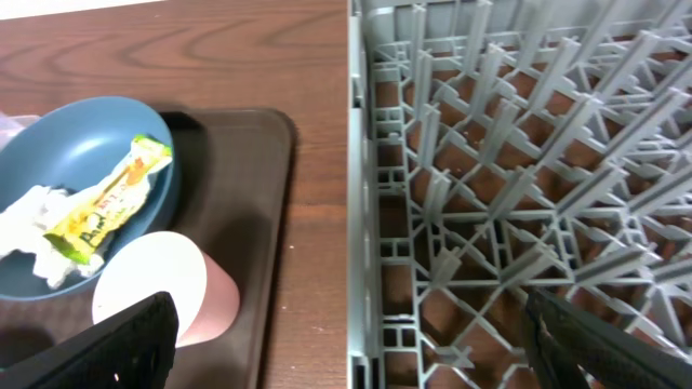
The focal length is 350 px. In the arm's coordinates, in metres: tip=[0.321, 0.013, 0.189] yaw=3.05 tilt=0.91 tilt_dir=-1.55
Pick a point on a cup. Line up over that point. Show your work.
Cup: pixel (162, 263)
Spot straight below the gripper: (370, 345)
Gap right in the image ~ -0.136 m
Gap up in the image ~ 0.050 m
Image right, in the arm's axes = (cos(yaw), sin(yaw)) = (cos(3.05), sin(3.05)) = (-0.996, 0.091)
Image up, in the arm's axes = (-sin(yaw), cos(yaw)) = (-0.091, -0.996)
Move = gap right * image right + gap up * image up = -0.136 * (-0.996, 0.091) + 0.050 * (-0.091, -0.996) = (0.131, -0.062) m
New position = tip + move = (0.321, 0.013) + (0.131, -0.062) = (0.452, -0.049) m
Length of the move = sqrt(0.131**2 + (-0.062)**2) = 0.145 m
Lined up before the move (within 0.02 m)? 0.145 >= 0.02, so no
